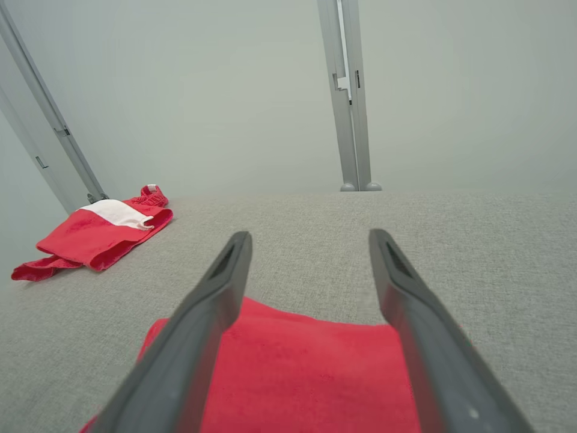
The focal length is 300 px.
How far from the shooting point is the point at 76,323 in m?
0.316

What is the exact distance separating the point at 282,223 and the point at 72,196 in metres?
1.003

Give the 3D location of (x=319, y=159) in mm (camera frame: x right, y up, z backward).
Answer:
(81, 144, -757)

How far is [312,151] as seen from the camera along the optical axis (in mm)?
753

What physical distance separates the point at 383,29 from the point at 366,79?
0.093m

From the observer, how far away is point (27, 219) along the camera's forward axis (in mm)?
810

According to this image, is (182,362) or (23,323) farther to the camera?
(23,323)

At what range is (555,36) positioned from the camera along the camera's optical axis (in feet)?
1.540

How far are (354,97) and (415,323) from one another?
0.654 metres

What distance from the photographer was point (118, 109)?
92.8 centimetres

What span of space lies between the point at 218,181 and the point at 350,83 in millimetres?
489

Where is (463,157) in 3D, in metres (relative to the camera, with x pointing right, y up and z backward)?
(0.376, 0.127, -0.623)

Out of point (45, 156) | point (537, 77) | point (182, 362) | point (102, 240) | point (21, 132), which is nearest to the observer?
point (182, 362)

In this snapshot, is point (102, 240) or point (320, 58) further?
point (320, 58)

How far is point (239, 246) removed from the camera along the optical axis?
0.332ft

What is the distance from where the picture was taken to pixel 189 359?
0.065m

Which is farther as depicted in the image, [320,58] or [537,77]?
[320,58]

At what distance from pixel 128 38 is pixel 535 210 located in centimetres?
95.8

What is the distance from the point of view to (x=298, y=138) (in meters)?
0.751

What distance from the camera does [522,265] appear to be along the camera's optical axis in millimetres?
240

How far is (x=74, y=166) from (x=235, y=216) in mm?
972

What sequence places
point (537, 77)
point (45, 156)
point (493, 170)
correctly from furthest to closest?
point (45, 156) > point (493, 170) > point (537, 77)

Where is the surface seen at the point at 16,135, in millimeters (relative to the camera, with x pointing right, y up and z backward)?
(-713, 214, -781)
